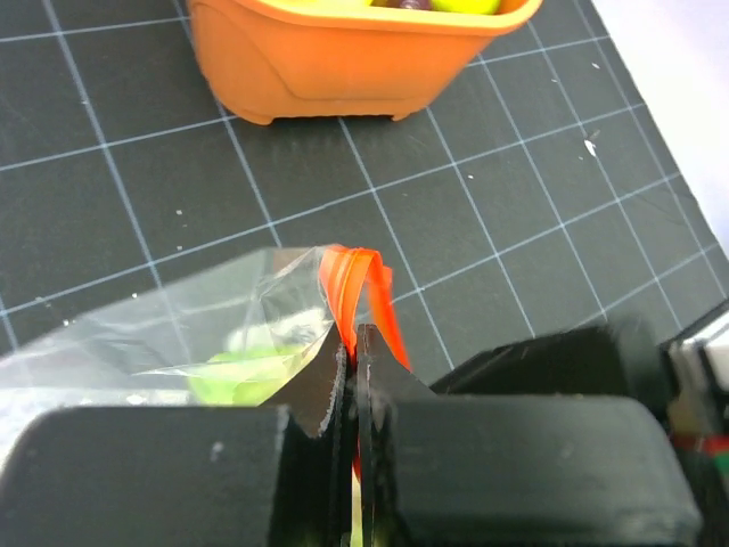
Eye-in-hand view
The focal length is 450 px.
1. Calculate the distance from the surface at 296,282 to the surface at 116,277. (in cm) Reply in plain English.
The segment joining the surface at 296,282 and the surface at 116,277 has a length of 14.2cm.
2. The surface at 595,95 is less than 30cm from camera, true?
no
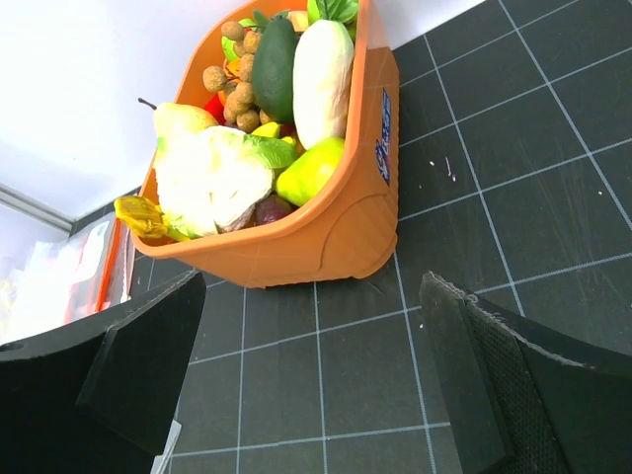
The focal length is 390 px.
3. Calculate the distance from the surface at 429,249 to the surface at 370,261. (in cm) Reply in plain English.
The segment joining the surface at 429,249 and the surface at 370,261 has a length of 6.5cm.
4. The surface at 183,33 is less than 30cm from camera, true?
no
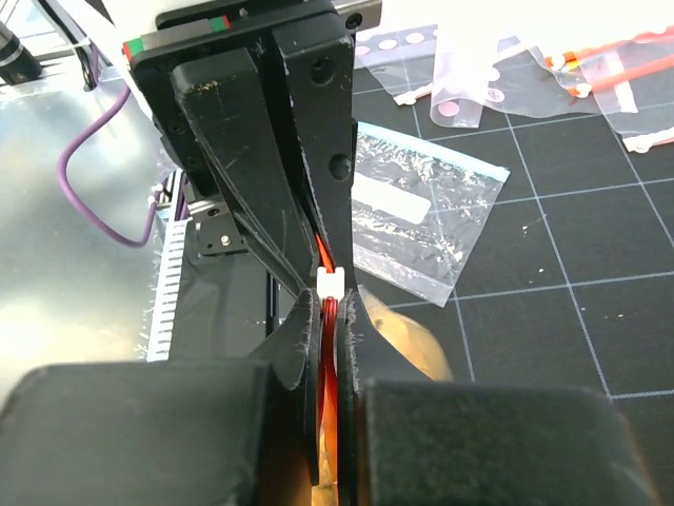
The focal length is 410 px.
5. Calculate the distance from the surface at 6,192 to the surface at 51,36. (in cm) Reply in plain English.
The segment joining the surface at 6,192 and the surface at 51,36 has a length of 36.0cm.
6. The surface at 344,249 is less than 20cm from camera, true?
yes
